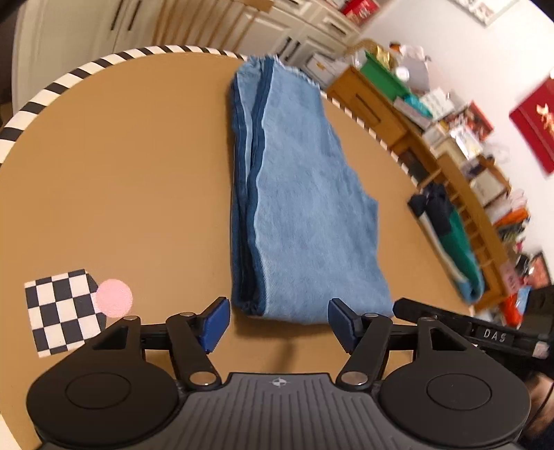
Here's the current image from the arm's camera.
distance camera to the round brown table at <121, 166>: 188 millimeters
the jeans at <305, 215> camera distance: 244 millimeters
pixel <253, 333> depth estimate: 189 millimeters
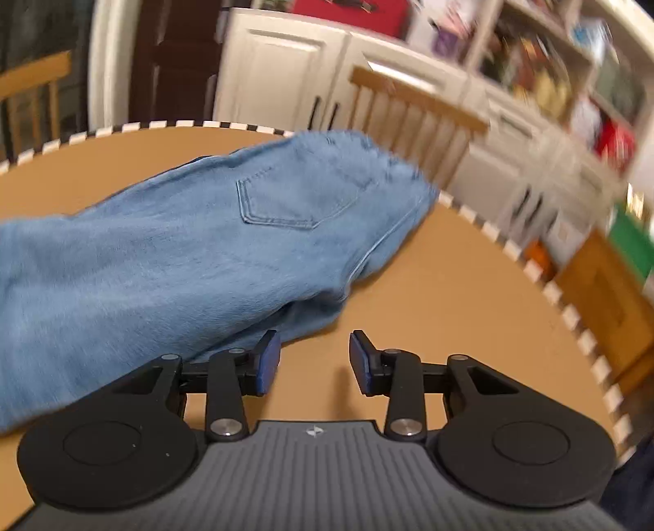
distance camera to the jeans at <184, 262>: 184 millimeters
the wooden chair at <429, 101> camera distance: 828 millimeters
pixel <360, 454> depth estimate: 48 millimeters
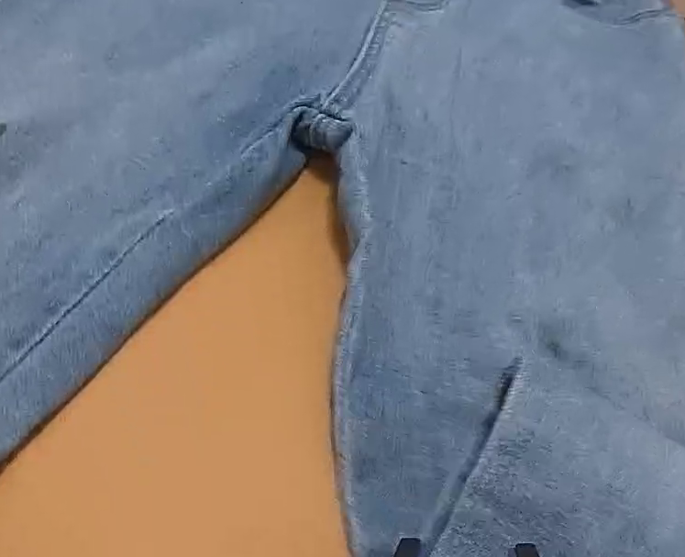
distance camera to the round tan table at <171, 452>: 185 millimeters
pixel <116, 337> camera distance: 202 millimeters
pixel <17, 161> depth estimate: 228 millimeters
